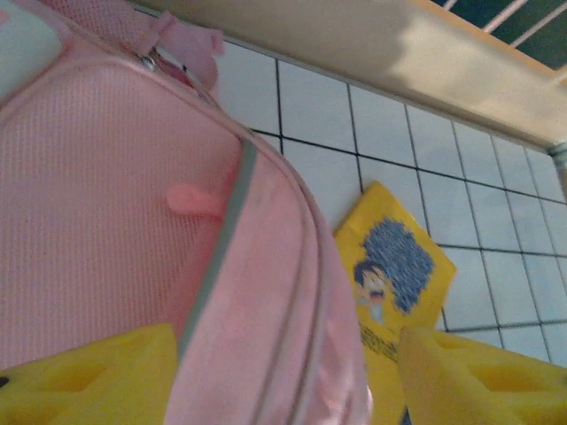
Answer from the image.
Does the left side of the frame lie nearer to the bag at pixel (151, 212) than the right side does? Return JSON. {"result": "yes"}
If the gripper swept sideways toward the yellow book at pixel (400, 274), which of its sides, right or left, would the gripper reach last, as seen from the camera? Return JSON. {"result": "right"}
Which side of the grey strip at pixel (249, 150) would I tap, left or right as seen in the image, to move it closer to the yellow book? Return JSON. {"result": "left"}
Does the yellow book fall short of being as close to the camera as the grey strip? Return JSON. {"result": "yes"}
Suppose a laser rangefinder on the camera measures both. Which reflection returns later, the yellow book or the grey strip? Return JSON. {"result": "the yellow book"}
